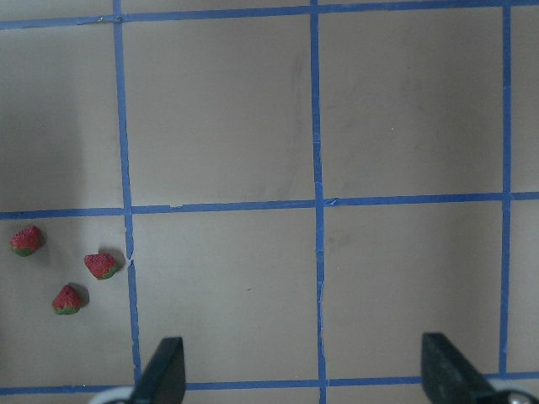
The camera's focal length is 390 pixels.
Query: How far should the hand move laterally to line up with the strawberry near column 25, row 241?
Result: 318 mm left or so.
Query: Along the tool's pointing axis, how far past the tip is the strawberry near column 25, row 241?
Result: Roughly 317 mm ahead of the tips.
